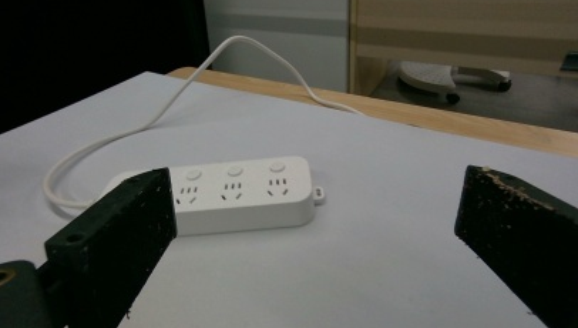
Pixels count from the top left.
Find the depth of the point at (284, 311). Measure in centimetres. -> I'd say 21.9 cm.
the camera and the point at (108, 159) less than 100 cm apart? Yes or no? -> Yes.
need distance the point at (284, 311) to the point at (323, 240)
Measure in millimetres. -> It comes to 70 mm.
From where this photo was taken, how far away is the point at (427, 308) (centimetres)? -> It's roughly 21.0 cm from the lens.
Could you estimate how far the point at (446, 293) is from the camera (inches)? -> 8.5 in, roughly.
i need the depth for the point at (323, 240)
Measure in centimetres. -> 26.6 cm.
